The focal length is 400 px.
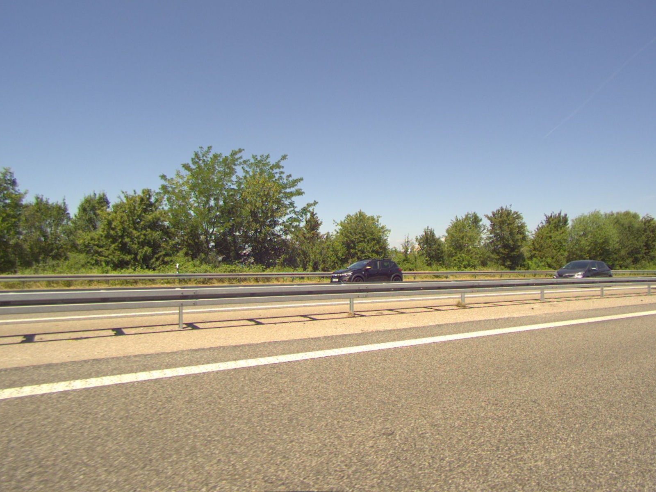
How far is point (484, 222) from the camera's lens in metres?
57.2

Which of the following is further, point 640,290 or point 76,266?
point 76,266

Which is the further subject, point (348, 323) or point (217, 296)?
point (348, 323)

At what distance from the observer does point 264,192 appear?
3159cm

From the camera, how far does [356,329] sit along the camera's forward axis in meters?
7.58

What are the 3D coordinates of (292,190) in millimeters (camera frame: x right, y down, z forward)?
(-3045, -4432, 33550)

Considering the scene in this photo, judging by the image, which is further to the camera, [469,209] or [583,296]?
[469,209]

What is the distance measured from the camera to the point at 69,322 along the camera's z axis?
7.59m

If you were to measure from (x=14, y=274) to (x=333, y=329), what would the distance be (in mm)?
20683

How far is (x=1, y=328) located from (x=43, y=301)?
1798mm

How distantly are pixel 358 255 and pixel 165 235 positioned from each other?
55.7 feet

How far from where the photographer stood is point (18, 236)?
1020 inches

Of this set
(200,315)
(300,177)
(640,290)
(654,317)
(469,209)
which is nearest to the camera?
(200,315)

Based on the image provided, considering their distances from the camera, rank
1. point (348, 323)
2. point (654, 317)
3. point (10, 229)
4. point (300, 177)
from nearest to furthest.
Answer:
point (348, 323), point (654, 317), point (10, 229), point (300, 177)

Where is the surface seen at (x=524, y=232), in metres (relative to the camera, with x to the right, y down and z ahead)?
(23.34, -1.51, 49.45)

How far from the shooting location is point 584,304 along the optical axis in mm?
12320

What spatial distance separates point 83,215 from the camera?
2837 cm

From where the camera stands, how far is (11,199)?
2797 cm

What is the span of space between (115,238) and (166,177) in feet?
18.5

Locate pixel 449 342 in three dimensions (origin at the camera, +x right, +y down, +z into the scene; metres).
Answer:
(1.98, 1.51, 6.71)

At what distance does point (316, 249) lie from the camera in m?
34.1

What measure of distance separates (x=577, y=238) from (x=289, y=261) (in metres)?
44.9

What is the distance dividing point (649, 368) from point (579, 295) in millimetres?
10431
